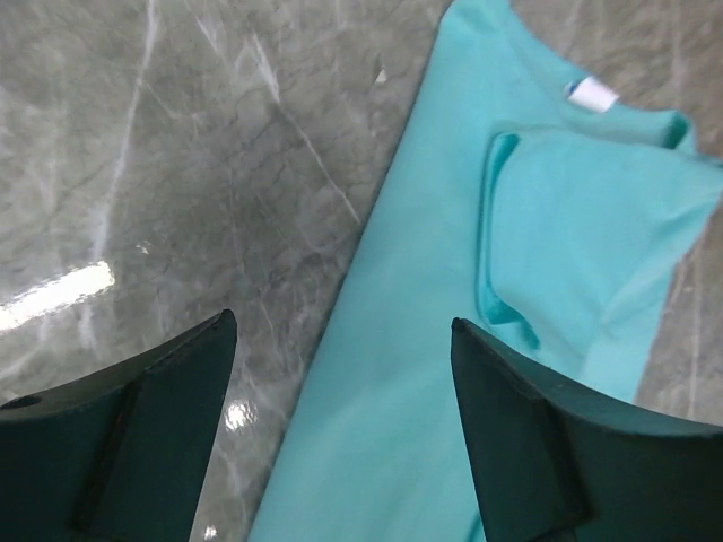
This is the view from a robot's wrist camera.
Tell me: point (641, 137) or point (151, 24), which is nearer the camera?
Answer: Point (151, 24)
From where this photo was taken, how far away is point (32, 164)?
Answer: 7.1 inches
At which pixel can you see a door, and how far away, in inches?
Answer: Not found
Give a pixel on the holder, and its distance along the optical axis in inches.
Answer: No holder in this image
